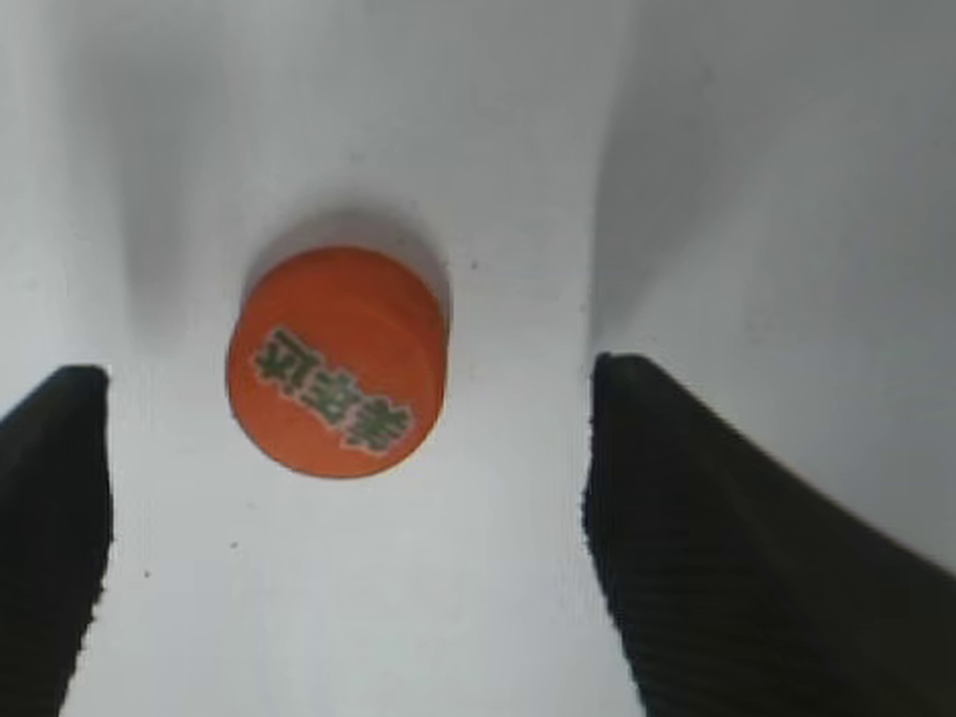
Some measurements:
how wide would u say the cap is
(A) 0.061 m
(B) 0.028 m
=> (B) 0.028 m
